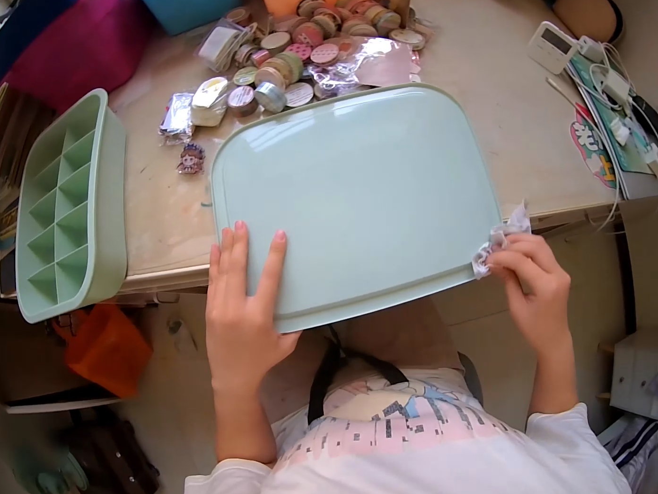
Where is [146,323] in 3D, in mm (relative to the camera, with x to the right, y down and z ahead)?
(-755, 314, 995)

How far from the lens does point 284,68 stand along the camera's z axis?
0.299 metres

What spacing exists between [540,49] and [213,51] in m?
0.520

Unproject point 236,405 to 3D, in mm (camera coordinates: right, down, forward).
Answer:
(-101, 170, 268)

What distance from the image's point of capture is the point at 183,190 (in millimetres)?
316

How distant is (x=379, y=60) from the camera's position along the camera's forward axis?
30.6 cm

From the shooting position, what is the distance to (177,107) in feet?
1.057

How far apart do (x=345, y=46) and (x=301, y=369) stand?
498mm

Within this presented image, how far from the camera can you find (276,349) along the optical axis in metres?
0.271

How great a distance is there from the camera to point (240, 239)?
281 mm

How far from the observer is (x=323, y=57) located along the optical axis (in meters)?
0.303

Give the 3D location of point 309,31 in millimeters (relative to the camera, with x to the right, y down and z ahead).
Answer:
(-30, -277, 300)

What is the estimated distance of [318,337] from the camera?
21.45 inches

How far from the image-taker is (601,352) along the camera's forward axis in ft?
2.764

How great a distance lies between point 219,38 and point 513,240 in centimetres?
44.8
